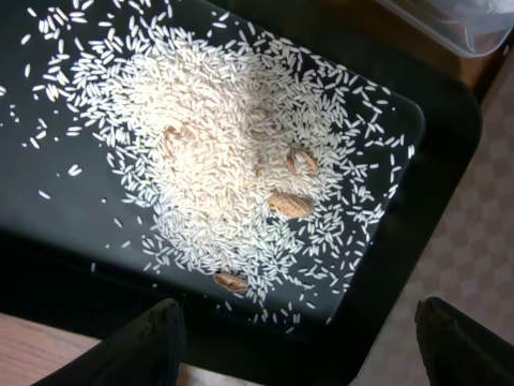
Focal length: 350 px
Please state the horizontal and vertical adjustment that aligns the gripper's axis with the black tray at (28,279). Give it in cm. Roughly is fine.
14 centimetres left; 5 centimetres down.
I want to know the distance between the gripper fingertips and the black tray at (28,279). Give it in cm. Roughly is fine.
17 centimetres.
